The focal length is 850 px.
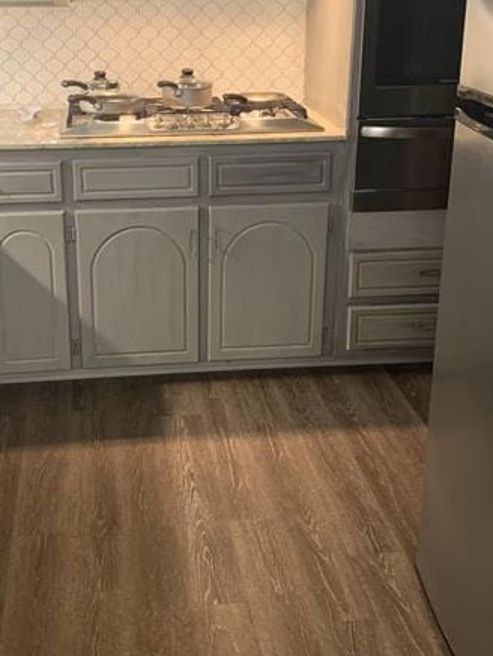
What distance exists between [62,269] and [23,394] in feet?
1.67

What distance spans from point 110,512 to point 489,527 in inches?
44.2

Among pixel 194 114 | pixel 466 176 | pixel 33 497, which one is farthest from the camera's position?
pixel 194 114

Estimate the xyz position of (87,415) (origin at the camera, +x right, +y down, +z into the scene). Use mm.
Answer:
(-562, 306, 3007)

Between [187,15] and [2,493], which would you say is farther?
[187,15]

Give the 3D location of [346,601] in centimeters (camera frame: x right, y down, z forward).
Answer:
(25, 68, 221)

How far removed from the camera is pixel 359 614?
2.17m

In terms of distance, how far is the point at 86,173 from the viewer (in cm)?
286

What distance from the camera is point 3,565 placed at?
89.3 inches

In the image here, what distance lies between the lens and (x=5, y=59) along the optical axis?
127 inches

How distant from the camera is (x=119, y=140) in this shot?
285cm

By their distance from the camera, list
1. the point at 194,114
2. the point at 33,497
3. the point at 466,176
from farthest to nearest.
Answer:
the point at 194,114 > the point at 33,497 > the point at 466,176

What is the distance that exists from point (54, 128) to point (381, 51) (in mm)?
1186

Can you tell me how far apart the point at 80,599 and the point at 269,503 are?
642mm

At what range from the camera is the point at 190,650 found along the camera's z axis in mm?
2048

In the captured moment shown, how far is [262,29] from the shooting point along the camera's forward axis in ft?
11.0

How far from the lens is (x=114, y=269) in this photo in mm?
2997

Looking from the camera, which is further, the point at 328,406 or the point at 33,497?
the point at 328,406

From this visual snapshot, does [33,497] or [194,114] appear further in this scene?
[194,114]

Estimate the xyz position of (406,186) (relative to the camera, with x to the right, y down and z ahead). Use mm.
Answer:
(574, -510, 3051)

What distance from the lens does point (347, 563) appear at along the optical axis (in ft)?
7.67

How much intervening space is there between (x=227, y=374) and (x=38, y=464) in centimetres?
88

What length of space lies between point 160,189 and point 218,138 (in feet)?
0.89
